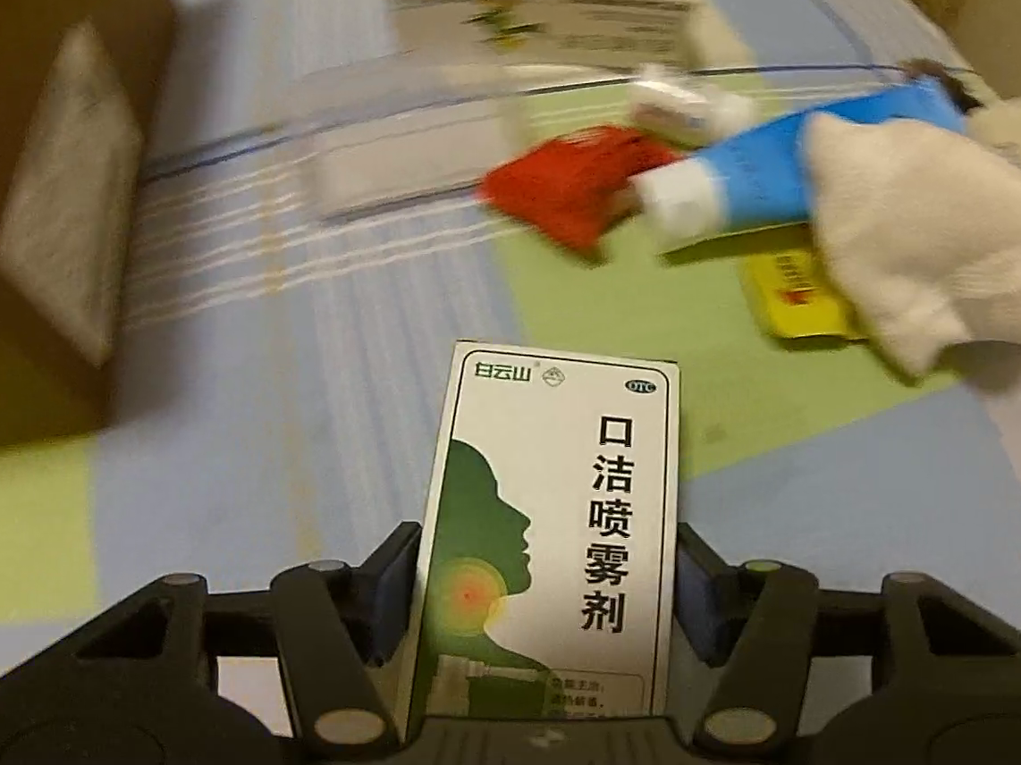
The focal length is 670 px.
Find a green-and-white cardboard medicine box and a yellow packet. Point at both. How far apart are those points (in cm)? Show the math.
Green-and-white cardboard medicine box: pixel (552, 511), depth ≈ 13.4 cm
Yellow packet: pixel (795, 301), depth ≈ 20.2 cm
Difference across the image ≈ 9.3 cm
Depth difference = 20.2 − 13.4 = 6.8 cm
Total distance = √(difference across the image² + depth difference²) = √(9.3² + 6.8²) = 11.5 cm
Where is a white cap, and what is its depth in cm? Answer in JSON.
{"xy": [680, 197], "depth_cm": 19.9}
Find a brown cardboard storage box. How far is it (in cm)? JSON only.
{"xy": [45, 148], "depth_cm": 14.6}
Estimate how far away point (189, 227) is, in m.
0.217
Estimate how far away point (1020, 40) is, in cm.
63.1
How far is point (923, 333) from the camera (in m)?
0.182
